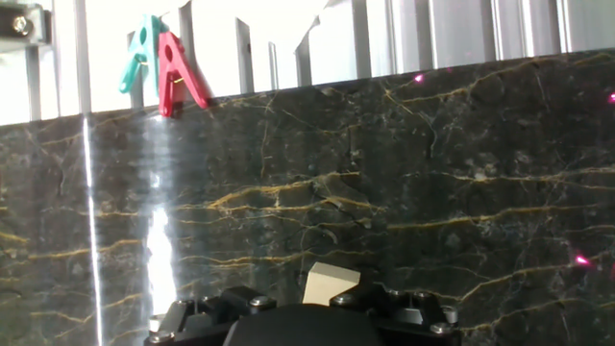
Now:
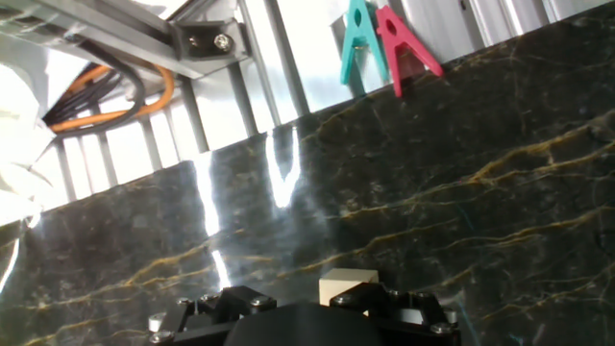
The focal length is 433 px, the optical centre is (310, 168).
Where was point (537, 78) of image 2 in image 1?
[283, 130]
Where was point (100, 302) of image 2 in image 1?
out of view
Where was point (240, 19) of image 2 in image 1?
[47, 7]
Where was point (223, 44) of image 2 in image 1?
[21, 27]
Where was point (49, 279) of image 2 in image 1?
out of view
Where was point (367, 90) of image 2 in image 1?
[145, 104]
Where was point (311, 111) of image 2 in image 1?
[92, 110]
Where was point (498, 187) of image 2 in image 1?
[231, 217]
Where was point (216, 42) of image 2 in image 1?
[15, 24]
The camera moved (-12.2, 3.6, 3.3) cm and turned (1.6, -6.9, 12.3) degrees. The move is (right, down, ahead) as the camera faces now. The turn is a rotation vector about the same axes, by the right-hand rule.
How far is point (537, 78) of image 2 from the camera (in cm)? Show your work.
In image 1: (283, 130)
Lens distortion: small
With the camera's turn undone = (283, 130) rotated by (-1.6, 6.9, -12.3) degrees = (329, 143)
Parallax in x = 329 - 537 = -208 px
Pixels from centre = 329 - 310 = 19 px
Depth = (focal length · move right - pixels from centre · move ahead) / parallax = (433 · (-12.2) - 19 · 3.3) / (-208) = (-5282.6 - 62.7) / (-208) = -5345.3 / (-208) = 25.7 cm
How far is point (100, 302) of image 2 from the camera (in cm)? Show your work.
In image 1: out of view, so can't triangulate
Depth ≈ 33.3 cm
